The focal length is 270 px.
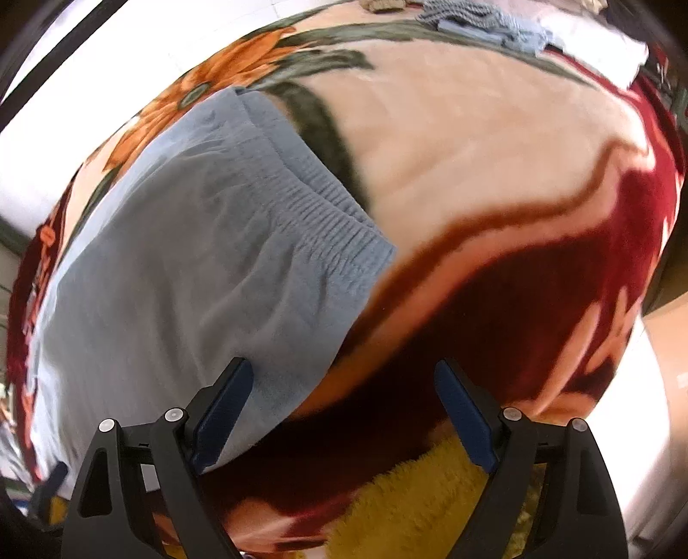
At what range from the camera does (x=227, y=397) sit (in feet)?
0.284

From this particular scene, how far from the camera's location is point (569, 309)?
112 mm

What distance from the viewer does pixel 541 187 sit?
0.398ft

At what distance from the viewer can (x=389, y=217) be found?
13.2 centimetres

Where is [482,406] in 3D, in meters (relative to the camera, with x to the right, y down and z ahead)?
(0.047, 0.040, 0.075)

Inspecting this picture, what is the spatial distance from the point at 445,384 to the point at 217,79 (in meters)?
0.569

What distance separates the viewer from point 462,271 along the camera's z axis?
12.5 centimetres

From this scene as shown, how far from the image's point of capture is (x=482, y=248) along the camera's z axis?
0.125 metres

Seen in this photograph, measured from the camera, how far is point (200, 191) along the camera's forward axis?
0.137 meters

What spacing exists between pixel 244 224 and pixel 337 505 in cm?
16.0

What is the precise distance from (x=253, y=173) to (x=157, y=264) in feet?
0.277

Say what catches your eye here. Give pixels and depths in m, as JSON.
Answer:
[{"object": "ribbed elastic waistband", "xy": [318, 211], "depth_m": 0.124}]

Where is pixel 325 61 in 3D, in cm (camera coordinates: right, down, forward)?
(-2.0, -23.3, 19.8)

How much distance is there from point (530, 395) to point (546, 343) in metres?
0.030

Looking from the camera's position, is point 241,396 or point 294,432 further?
point 294,432

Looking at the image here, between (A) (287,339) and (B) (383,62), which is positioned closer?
(A) (287,339)

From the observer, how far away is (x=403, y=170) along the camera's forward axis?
5.45 inches

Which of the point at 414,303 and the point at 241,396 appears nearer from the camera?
the point at 241,396
